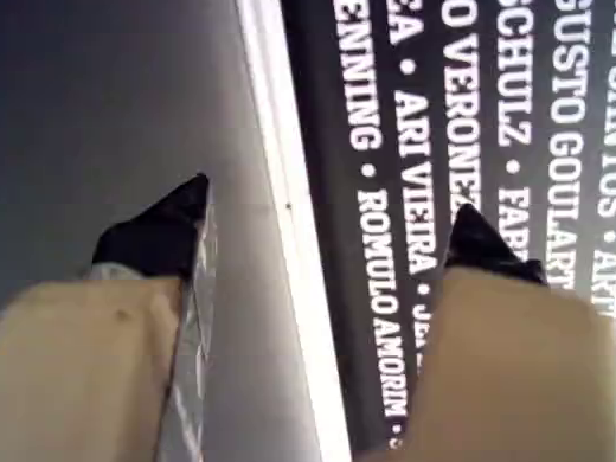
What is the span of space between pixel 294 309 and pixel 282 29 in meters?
0.243

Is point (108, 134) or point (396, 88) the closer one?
point (108, 134)

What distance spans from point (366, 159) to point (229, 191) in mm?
150

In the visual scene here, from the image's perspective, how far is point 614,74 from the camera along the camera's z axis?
488 mm

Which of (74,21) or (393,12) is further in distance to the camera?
(393,12)

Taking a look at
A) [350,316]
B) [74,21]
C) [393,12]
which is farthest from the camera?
[350,316]

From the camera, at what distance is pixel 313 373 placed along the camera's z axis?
24.06 inches

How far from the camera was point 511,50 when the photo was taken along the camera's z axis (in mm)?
487

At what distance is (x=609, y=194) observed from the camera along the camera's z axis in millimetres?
546

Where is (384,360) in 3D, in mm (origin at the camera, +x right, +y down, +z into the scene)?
(86, 146, 701)

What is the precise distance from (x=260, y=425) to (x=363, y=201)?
223 millimetres

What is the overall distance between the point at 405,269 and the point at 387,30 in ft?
0.795

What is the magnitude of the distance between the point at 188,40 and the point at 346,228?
10.13 inches

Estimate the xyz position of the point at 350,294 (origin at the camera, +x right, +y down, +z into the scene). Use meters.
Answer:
(0.044, 0.067, 0.661)

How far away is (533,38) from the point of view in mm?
481

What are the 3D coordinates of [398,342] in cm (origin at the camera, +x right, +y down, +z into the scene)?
(9.9, 12.3, 68.4)

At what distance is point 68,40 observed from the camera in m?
0.328

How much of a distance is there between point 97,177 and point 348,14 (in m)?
0.237

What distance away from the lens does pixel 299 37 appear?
19.59 inches

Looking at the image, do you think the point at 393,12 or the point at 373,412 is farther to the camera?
the point at 373,412

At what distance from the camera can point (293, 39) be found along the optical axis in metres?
0.496

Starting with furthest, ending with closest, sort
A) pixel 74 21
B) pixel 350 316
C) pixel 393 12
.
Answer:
pixel 350 316, pixel 393 12, pixel 74 21

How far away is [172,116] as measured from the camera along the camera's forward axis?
1.326 ft
